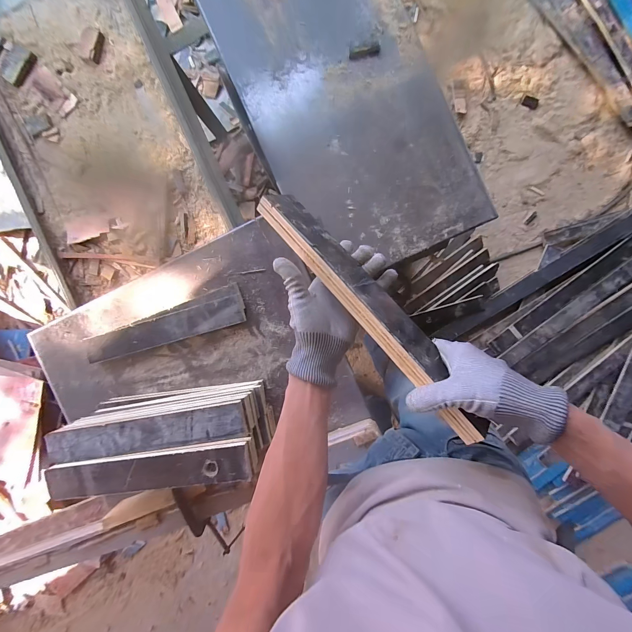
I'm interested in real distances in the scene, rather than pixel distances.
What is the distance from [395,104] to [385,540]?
0.723m

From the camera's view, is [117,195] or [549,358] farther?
[549,358]

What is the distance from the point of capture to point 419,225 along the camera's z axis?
1.980 ft

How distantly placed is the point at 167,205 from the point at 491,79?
4.583 ft

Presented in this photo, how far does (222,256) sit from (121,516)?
65.6 centimetres

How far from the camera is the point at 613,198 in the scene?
3.950 ft

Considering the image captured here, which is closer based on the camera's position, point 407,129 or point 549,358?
point 407,129

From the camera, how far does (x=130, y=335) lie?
66.2 cm

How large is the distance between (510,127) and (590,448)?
4.793ft

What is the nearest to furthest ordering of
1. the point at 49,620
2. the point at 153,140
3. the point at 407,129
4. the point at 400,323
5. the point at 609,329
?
the point at 400,323 < the point at 407,129 < the point at 153,140 < the point at 609,329 < the point at 49,620

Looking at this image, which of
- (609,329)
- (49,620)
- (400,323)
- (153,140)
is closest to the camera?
(400,323)

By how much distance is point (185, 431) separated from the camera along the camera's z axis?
0.527 m

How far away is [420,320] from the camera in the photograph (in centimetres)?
130.2

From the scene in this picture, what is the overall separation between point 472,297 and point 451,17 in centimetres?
117.1

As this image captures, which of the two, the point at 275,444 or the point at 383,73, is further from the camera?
the point at 383,73

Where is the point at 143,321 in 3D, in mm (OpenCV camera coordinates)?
(-402, 13, 667)

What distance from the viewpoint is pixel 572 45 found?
3.623 ft

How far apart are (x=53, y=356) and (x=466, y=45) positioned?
1884mm

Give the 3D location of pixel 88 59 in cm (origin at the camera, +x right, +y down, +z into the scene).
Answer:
(-58.4, -65.9, 73.4)

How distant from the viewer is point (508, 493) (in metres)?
0.363

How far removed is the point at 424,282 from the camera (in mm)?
1293

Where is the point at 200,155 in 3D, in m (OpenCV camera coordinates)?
(-0.280, -0.389, 0.692)

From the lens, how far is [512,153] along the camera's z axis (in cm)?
123.3
